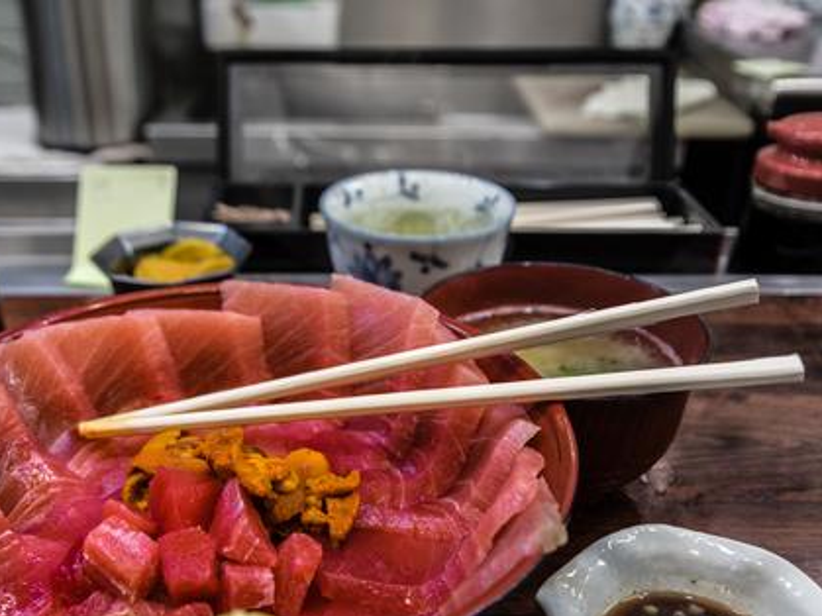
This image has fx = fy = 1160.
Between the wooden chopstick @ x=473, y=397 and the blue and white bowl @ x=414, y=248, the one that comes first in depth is the wooden chopstick.
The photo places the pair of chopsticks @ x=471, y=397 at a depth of 355 millimeters.
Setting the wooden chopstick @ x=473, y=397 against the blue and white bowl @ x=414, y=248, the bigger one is the wooden chopstick.
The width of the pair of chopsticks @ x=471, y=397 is 20 millimeters.
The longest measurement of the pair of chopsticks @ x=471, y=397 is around 223 millimeters.
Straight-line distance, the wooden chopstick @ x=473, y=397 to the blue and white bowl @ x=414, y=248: 140 millimeters.
